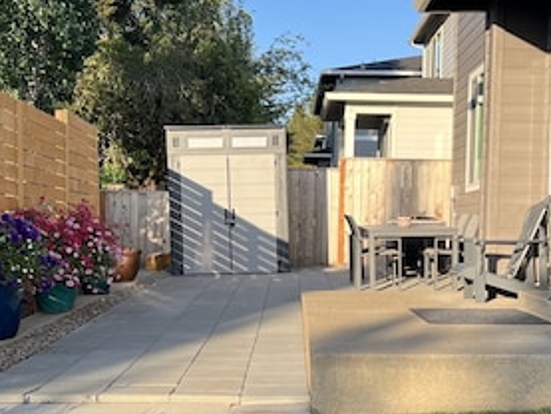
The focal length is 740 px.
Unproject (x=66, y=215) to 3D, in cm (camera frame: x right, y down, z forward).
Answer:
(-201, 10, 719)

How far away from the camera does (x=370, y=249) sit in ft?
23.8

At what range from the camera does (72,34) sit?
34.0ft

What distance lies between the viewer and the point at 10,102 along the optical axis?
628cm

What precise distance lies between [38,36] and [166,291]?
4.00 m

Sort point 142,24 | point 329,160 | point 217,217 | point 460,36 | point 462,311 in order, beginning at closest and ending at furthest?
point 462,311 → point 460,36 → point 217,217 → point 142,24 → point 329,160

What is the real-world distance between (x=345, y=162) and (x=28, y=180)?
6349 millimetres

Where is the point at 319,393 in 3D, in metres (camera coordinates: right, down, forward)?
(0.21, 0.90, 3.48)

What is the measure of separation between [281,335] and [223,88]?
14143 mm

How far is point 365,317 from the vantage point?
16.2ft

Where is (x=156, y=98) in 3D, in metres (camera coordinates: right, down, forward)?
(-2.74, -2.47, 17.36)

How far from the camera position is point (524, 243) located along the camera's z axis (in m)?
5.52

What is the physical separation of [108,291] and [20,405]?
4.87 meters

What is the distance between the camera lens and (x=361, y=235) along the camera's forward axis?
7.83 metres

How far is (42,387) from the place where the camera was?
377 cm

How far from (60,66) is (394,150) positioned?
22.1ft

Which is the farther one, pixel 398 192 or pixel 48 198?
pixel 398 192

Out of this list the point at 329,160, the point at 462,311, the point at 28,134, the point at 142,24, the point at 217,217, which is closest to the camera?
the point at 462,311

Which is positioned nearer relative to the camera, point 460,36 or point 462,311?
point 462,311

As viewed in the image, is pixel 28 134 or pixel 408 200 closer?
pixel 28 134

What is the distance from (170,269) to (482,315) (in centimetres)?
743

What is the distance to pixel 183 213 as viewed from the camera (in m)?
11.6

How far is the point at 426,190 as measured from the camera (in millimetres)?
12023
